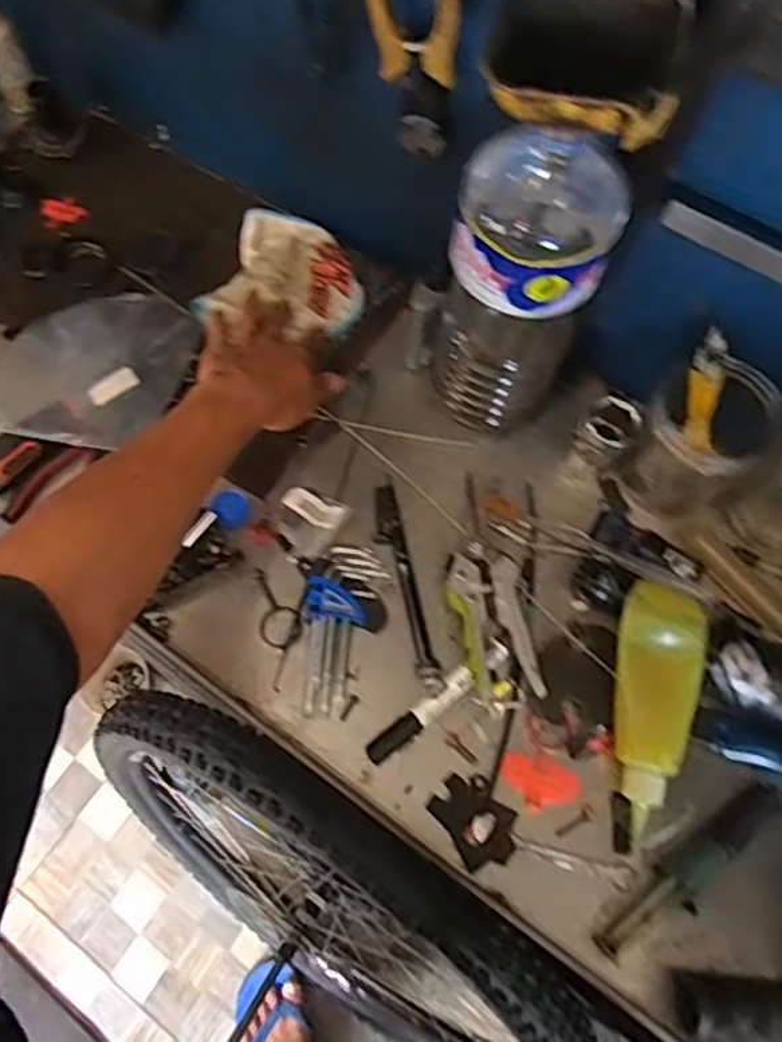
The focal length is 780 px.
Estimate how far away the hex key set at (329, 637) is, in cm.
60.1
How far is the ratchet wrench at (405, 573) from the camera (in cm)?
62.6
